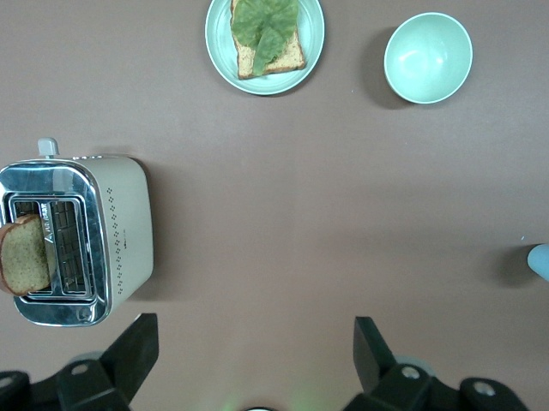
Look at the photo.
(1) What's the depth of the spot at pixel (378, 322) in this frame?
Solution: roughly 26.0 inches
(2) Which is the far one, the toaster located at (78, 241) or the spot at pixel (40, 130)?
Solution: the spot at pixel (40, 130)
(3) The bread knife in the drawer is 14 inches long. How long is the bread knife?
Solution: 14 inches
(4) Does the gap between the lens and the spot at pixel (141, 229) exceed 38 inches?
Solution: no
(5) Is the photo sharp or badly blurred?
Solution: Fairly sharp
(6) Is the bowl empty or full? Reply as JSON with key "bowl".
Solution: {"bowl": "empty"}
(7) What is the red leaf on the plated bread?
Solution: The leaf on the plated bread is green, not red.
